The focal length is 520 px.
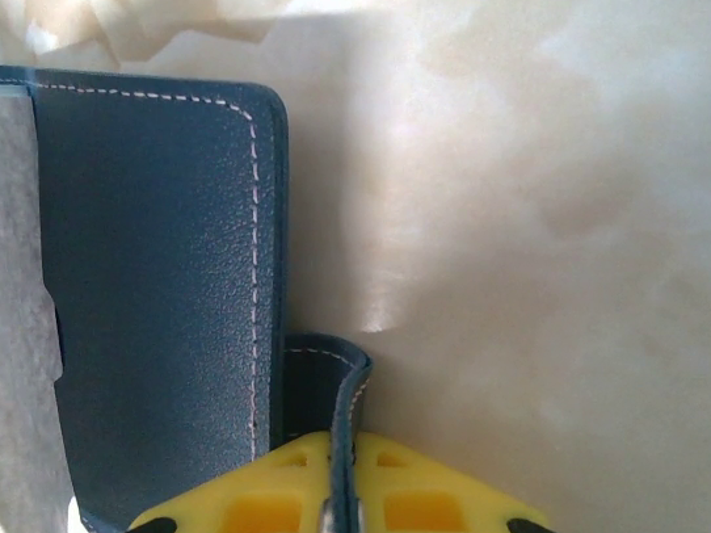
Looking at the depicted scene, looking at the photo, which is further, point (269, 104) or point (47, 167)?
point (47, 167)

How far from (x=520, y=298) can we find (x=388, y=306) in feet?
0.067

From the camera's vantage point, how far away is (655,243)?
6.3 centimetres

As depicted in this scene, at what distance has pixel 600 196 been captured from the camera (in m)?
0.064

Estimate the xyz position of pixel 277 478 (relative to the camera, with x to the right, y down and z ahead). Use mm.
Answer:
(-11, 30, 73)

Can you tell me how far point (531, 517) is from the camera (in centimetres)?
6.4

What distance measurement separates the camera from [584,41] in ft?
0.201

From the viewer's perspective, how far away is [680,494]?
2.69 inches

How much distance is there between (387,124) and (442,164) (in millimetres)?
10

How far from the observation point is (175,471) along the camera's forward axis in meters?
0.103

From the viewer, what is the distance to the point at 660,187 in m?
0.061

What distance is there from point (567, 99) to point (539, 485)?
5.5 centimetres

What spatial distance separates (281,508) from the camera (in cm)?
7.1

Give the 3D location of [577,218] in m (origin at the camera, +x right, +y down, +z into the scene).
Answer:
(0.028, -0.006, 0.066)

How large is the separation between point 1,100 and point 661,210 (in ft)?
0.324

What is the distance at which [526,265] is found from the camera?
0.071 m

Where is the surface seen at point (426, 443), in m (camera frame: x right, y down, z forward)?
(0.012, 0.029, 0.085)

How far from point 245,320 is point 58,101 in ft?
0.167

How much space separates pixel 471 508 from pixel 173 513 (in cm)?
3.8

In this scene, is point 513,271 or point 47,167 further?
point 47,167
